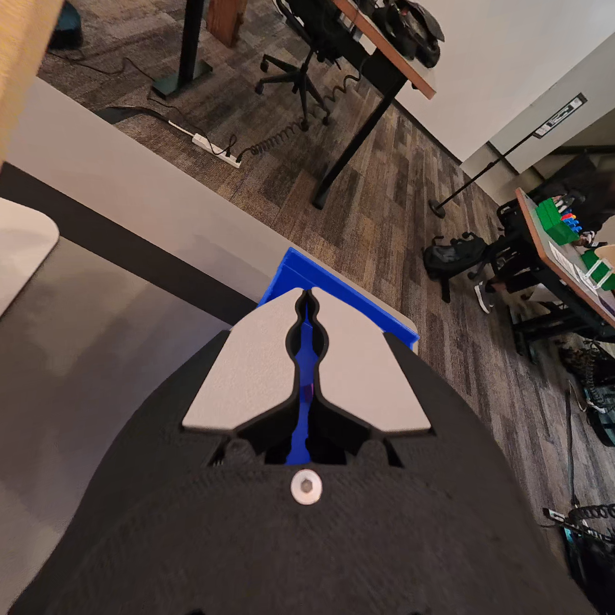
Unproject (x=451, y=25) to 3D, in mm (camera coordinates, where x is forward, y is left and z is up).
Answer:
(2832, -1581, 3092)

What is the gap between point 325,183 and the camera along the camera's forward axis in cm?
180.9

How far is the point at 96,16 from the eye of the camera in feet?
4.602

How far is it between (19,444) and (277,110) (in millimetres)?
2398

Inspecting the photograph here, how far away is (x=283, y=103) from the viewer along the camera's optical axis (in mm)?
2053

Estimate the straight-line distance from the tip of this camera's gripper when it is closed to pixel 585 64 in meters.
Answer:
7.404

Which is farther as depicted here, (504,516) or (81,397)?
(81,397)

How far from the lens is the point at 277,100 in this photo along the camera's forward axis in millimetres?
2022

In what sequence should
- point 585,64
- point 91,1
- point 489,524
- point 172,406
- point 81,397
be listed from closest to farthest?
point 489,524
point 172,406
point 81,397
point 91,1
point 585,64

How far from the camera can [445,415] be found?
67 mm

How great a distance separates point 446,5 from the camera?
2.728 meters

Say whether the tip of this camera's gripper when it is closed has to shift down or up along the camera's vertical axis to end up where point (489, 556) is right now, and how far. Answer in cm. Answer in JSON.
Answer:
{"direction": "down", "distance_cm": 4.8}

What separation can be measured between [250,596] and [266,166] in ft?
6.124

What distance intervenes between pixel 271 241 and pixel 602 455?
3.833 m

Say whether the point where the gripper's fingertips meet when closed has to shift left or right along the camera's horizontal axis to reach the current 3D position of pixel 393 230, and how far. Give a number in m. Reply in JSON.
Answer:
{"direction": "right", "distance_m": 0.715}

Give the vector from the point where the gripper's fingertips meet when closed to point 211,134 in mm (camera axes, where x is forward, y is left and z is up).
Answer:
(1350, 553, 993)

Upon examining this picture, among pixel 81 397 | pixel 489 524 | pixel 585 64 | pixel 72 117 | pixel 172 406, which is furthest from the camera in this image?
pixel 585 64

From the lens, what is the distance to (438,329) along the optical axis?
1885mm

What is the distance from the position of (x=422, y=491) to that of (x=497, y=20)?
178.70 inches

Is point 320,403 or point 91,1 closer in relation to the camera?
point 320,403

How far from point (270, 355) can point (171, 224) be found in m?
0.335

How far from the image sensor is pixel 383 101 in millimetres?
1378

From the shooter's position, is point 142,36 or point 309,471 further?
point 142,36

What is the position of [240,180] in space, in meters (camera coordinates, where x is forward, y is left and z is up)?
(1.469, 0.380, 0.721)

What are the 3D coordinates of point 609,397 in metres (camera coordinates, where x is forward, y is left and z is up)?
(2.780, -3.256, -0.968)

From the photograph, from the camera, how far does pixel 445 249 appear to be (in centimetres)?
212.3

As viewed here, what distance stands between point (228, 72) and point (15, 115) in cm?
239.7
